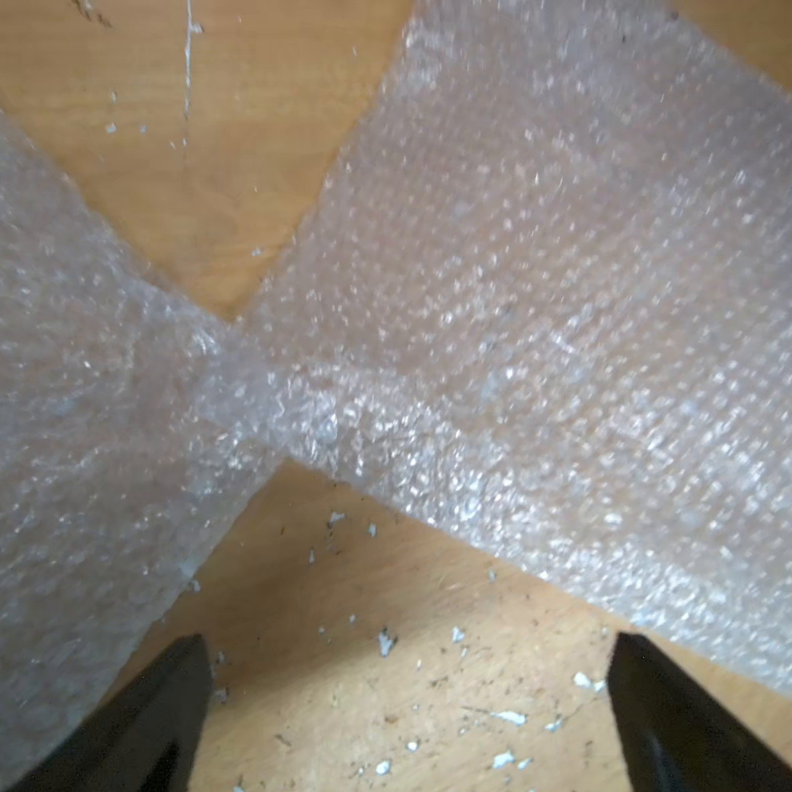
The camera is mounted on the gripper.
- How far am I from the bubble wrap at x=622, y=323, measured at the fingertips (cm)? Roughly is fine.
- 18 cm
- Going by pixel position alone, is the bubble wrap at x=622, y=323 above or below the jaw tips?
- above
